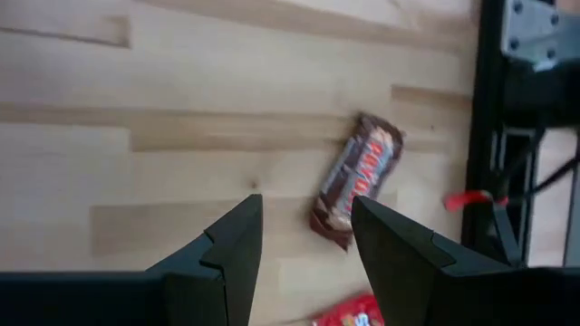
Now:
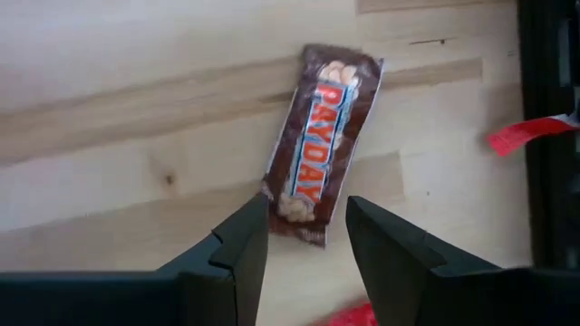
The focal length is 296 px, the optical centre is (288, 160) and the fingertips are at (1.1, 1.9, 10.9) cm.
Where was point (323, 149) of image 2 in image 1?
[366, 184]
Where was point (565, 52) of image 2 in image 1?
[494, 149]
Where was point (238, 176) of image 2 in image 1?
[301, 191]
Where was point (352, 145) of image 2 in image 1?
[381, 184]
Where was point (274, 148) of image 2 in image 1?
[330, 176]
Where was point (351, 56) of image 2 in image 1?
[387, 126]
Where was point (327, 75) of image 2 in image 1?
[375, 136]
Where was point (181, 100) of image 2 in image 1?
[276, 130]
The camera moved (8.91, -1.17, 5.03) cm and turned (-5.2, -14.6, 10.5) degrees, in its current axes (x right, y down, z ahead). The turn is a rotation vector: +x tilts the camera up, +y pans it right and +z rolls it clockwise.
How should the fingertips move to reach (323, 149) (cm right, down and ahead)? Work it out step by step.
Same point in image 1: (366, 184)
Lens distortion: small
With the camera's turn undone = (366, 184) rotated by (5.2, 14.6, -10.5) degrees = (455, 135)
Parallax in x = 455 − 323 = 132 px
Pixels from centre = 455 − 288 = 167 px
Depth = (focal length × move right − pixels from centre × move ahead) / parallax = (296 × 8.91 − 167 × 5.03) / 132 = (2637.36 − 840.01) / 132 = 1797.35 / 132 = 13.6 cm
Right of the camera = (x − centre x) × depth / focal length = (323 − 288) × 13.6 / 296 = 1.6 cm
Down from the camera = (y − centre y) × depth / focal length = (149 − 160) × 13.6 / 296 = -0.5 cm
Offset = (right, down, depth) − fingertips = (1.6, -0.5, 13.6) − (1.1, 1.9, 10.9) = (0.5, -2.4, 2.7) cm
Between the fingers? no
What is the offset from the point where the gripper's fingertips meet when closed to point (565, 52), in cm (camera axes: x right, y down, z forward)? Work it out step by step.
Same point in image 1: (494, 149)
Lens distortion: small
With the camera's turn undone = (494, 149) rotated by (5.2, 14.6, -10.5) degrees = (628, 59)
Parallax in x = 628 − 565 = 63 px
Pixels from centre = 628 − 288 = 340 px
Depth = (focal length × move right − pixels from centre × move ahead) / parallax = (296 × 8.91 − 340 × 5.03) / 63 = (2637.36 − 1710.2) / 63 = 927.16 / 63 = 14.7 cm
Right of the camera ≈ 13.9 cm
Down from the camera ≈ -5.5 cm
Offset = (right, down, depth) − fingertips = (13.9, -5.5, 14.7) − (1.1, 1.9, 10.9) = (12.8, -7.4, 3.8) cm
Between the fingers? no
